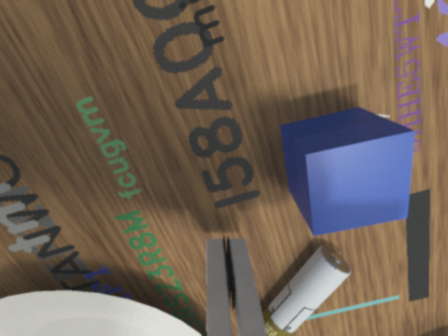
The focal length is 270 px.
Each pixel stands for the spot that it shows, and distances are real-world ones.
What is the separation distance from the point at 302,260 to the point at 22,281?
0.160 metres

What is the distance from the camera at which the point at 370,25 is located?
0.339ft

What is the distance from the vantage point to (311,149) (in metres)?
0.090

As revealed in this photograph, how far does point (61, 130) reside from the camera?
4.46 inches

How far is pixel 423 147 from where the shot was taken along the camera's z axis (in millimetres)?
126

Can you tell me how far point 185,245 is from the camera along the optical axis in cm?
14.4

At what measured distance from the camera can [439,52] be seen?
0.109 metres

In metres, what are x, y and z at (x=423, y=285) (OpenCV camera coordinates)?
(0.119, 0.071, 0.166)

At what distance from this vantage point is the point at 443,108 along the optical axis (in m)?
0.119

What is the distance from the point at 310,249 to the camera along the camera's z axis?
149 mm

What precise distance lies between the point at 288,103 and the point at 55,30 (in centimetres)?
9.5

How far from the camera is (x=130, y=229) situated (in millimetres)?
137

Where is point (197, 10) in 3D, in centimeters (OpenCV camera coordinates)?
(-1.0, -5.8, 9.8)

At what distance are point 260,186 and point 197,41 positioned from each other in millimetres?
70

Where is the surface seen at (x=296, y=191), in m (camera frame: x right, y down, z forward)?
(0.031, 0.010, 0.115)

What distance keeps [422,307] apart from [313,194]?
0.146 metres
